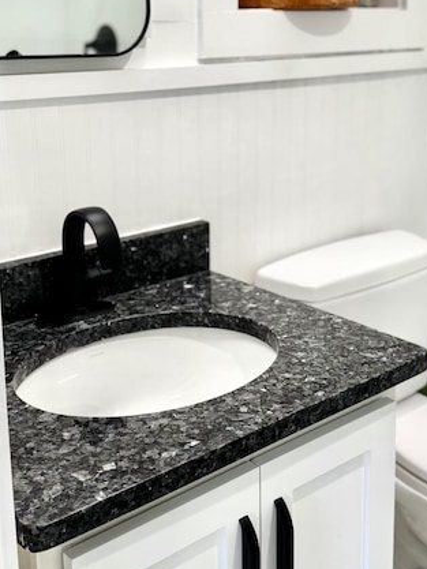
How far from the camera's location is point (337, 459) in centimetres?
113

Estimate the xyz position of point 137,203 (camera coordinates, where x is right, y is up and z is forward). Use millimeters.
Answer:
(-140, 149, 1447)

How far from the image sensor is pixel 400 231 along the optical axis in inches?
75.4

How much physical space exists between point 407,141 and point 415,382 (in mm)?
591

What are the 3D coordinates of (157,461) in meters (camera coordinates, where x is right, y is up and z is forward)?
(-0.06, -0.19, 0.91)

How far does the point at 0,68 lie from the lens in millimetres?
1218

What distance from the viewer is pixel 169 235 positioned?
1476 mm

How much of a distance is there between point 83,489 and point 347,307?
2.79 ft

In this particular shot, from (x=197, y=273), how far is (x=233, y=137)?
282 mm

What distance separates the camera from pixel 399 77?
1.84 m

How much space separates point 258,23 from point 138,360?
0.69m

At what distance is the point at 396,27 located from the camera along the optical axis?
1749mm

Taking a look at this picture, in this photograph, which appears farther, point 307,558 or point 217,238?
point 217,238

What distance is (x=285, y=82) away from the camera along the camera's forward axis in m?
1.60

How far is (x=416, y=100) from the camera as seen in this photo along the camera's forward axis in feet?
6.26

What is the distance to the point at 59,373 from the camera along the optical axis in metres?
1.25

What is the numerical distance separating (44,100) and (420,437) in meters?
0.98

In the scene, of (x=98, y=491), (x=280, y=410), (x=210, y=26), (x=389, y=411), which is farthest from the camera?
(x=210, y=26)

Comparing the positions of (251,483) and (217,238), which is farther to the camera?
(217,238)

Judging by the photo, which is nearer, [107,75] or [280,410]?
[280,410]

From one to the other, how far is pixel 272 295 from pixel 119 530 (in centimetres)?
58

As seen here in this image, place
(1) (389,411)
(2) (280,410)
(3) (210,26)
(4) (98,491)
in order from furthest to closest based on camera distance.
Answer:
(3) (210,26)
(1) (389,411)
(2) (280,410)
(4) (98,491)

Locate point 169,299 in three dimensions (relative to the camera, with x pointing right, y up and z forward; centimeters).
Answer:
(-8, -2, 140)
